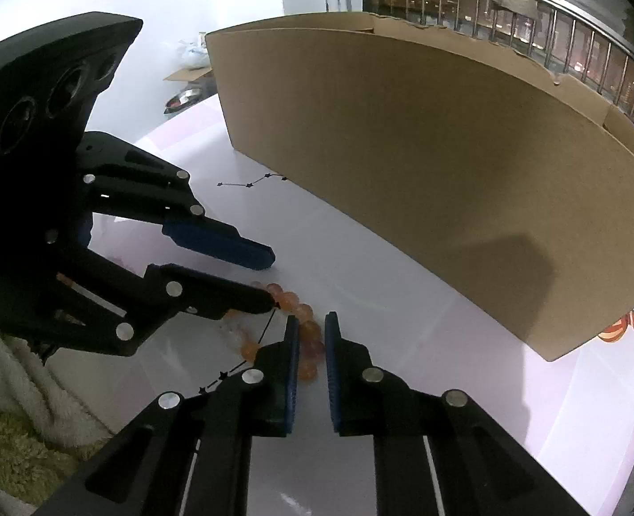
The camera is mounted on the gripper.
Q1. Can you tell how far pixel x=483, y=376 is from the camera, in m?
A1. 0.107 metres from the camera.

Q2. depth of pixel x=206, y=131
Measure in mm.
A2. Around 264 millimetres.

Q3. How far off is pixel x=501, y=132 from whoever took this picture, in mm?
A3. Somewhere near 67 millimetres.

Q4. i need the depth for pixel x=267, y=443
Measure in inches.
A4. Roughly 3.9 inches.

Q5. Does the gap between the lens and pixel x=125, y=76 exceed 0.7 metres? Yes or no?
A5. Yes

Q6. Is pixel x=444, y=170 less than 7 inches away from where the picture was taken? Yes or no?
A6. Yes

